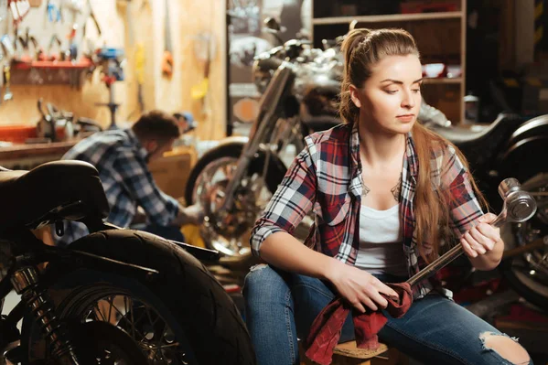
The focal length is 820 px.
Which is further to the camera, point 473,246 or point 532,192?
point 532,192

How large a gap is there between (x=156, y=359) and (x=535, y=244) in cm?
173

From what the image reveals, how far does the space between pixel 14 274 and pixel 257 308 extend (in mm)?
468

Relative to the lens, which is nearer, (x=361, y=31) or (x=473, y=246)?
(x=473, y=246)

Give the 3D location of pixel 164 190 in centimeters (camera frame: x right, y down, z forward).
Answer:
(-60, 5, 448)

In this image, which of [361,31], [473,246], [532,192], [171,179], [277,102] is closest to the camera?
[473,246]

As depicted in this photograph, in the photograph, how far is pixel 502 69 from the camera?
4.67 meters

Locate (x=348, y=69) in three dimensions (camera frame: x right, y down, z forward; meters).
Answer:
(0.16, -0.25, 1.80)

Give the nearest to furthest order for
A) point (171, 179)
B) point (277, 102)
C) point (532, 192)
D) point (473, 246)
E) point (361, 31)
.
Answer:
point (473, 246) → point (361, 31) → point (532, 192) → point (277, 102) → point (171, 179)

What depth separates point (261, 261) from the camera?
3488 mm

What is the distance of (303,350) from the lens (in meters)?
1.68

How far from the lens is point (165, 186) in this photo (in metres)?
4.50

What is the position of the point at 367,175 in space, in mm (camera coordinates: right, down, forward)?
(199, -16, 1748)

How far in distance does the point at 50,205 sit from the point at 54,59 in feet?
9.10

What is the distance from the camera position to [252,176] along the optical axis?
147 inches

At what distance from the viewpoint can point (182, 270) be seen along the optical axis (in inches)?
55.4

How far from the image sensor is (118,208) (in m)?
3.11

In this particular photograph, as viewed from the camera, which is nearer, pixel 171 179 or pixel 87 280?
pixel 87 280

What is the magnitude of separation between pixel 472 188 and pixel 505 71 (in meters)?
3.05

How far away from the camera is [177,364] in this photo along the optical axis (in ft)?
5.00

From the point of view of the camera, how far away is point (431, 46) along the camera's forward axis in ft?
15.9

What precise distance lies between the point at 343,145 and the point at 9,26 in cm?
259

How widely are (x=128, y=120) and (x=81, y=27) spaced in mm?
747
